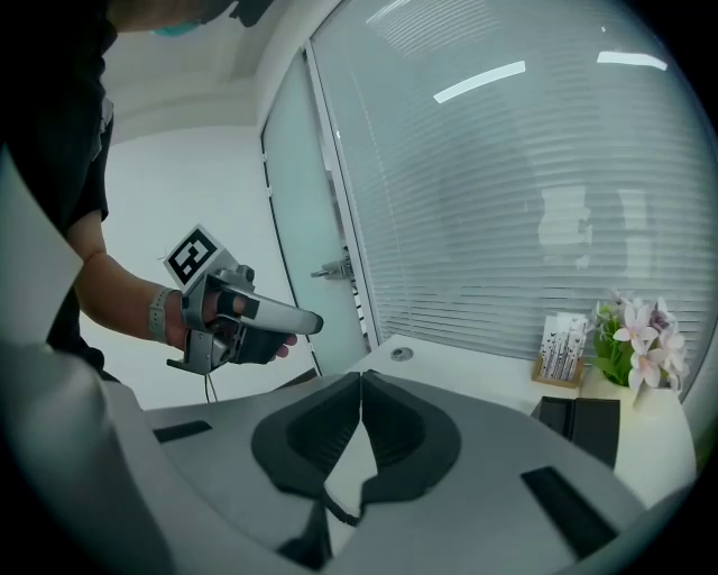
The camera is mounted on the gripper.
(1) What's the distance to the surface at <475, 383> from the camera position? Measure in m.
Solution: 0.290 m.
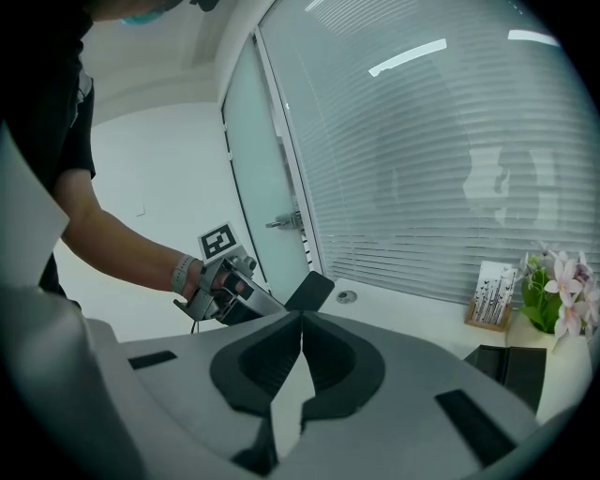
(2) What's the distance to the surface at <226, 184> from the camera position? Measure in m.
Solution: 1.258 m.
